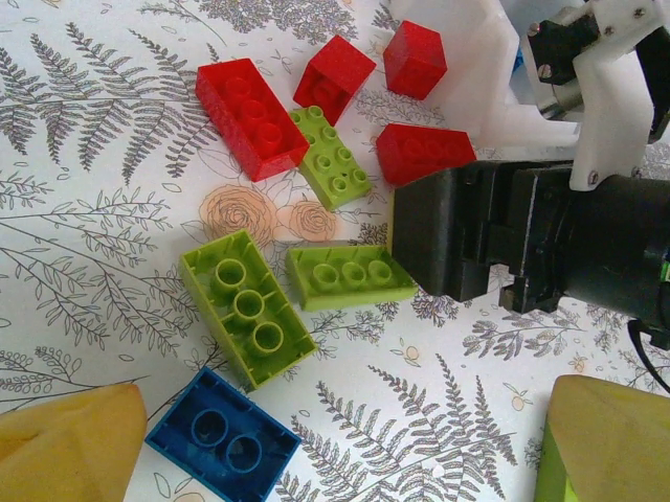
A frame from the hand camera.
Operator: Calculate the distance from the lime green lego at pixel 262,335 to the blue lego at pixel 215,433. Answer in a sentence.
Robot: The real-world distance between the lime green lego at pixel 262,335 and the blue lego at pixel 215,433 is approximately 1.7 inches.
Operator: Give me the width of the lime green lego at pixel 262,335, please. Tell me briefly.
Robot: The lime green lego at pixel 262,335 measures 1.3 inches across.
Operator: Could you tell me how long the lime green lego at pixel 262,335 is in the real world? Answer in a sentence.
Robot: The span of the lime green lego at pixel 262,335 along its longest direction is 2.5 inches.
Operator: Tell me: the lime green lego at pixel 262,335 or the blue lego at pixel 215,433, which is nearer the camera? Answer in a sentence.
Robot: Depth-wise, of the lime green lego at pixel 262,335 and the blue lego at pixel 215,433, the nearer is the blue lego.
